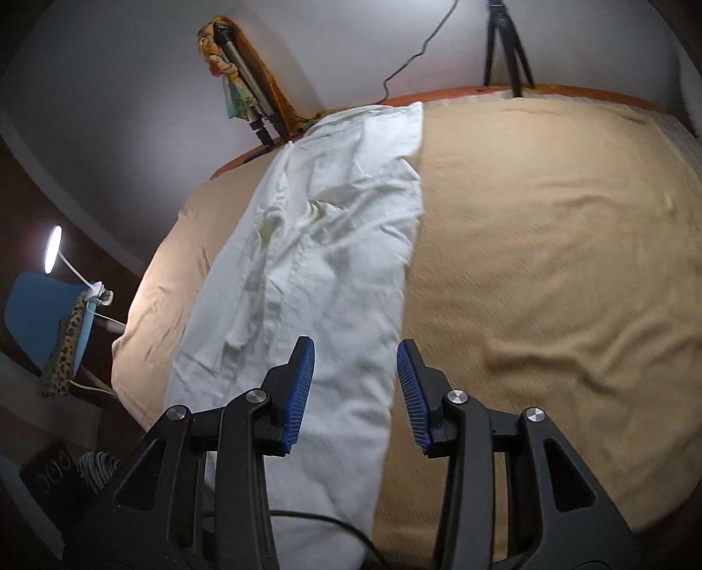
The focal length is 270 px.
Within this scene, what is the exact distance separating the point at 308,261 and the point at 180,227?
17.62 inches

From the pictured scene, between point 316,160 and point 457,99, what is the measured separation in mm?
253

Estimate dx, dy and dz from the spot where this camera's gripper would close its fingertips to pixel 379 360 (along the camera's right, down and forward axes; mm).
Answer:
(17, 18, 47)

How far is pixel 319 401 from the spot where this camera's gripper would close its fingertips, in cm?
7.3

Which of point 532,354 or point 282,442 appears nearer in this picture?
point 282,442

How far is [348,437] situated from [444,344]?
89 millimetres

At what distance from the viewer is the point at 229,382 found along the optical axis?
0.717 ft

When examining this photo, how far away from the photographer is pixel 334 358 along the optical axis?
0.624 feet

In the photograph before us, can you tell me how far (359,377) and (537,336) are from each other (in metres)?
0.124

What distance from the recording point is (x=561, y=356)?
0.130 m

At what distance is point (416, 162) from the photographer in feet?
0.945

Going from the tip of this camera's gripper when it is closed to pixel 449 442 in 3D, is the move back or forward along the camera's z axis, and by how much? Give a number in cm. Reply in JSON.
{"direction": "back", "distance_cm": 6.6}

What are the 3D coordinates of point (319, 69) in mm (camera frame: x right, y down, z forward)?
(-63, -408, 410)

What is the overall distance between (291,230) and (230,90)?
0.375m

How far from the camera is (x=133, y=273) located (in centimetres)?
133.3

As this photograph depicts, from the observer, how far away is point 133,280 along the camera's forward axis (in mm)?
1325

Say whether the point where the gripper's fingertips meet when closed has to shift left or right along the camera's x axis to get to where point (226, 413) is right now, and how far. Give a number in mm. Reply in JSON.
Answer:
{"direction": "left", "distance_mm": 40}

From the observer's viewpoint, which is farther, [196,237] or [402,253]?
[196,237]

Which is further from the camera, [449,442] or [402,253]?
[402,253]

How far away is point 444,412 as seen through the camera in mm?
73

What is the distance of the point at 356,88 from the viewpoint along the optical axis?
43.8cm

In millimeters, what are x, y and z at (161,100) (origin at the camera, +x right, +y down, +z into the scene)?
(-495, -466, 458)

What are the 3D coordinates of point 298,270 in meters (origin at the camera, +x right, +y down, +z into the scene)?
(-0.050, -0.008, 0.252)

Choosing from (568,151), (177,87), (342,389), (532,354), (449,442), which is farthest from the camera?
(177,87)

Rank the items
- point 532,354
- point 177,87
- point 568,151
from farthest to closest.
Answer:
1. point 177,87
2. point 568,151
3. point 532,354

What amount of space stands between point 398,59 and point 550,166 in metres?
0.343

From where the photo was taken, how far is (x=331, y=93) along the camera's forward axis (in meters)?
0.456
